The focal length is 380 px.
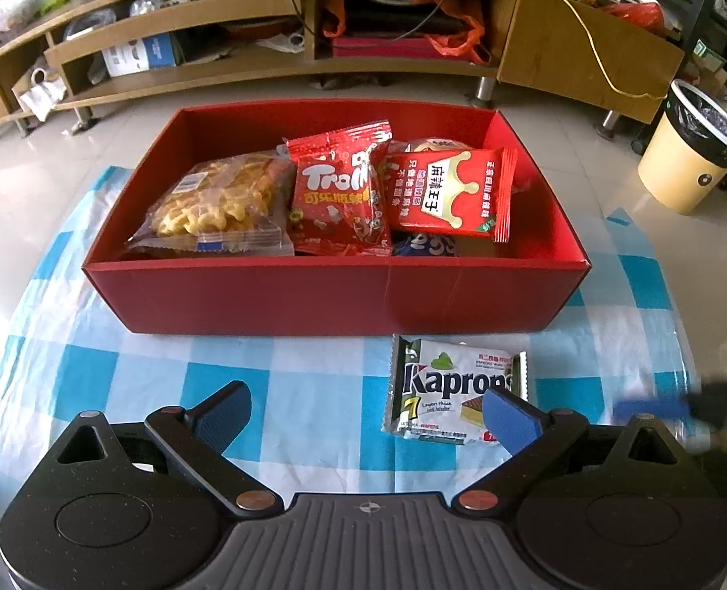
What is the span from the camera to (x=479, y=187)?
0.21m

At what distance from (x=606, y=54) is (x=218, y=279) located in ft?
2.74

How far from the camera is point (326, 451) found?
0.19 m

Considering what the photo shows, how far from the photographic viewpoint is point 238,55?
729 mm

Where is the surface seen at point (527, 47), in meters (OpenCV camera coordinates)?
(0.328, -0.504, 0.589)

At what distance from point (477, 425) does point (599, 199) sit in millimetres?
725

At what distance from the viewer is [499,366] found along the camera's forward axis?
20.6cm

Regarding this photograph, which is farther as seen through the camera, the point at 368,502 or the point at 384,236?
the point at 384,236

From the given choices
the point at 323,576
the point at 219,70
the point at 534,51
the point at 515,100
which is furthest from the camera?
the point at 515,100

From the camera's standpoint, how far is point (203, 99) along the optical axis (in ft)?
2.70

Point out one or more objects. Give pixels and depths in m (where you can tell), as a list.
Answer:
- waffle packet (219, 203): 0.195 m
- red crown-printed packet (451, 193): 0.217 m
- cream waste bin (688, 158)
- low wooden cabinet (269, 62): 0.703 m
- red box (320, 289): 0.187 m
- blue-and-white checked cloth (295, 365): 0.219 m

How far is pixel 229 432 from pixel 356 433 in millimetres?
99

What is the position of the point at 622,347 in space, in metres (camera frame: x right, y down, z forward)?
(0.192, 0.038, 0.230)

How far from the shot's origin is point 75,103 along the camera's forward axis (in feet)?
2.28

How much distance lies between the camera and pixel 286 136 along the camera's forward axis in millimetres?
297

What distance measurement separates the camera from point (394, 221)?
235mm

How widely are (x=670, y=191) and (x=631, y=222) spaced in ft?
2.00

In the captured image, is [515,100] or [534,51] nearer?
[534,51]
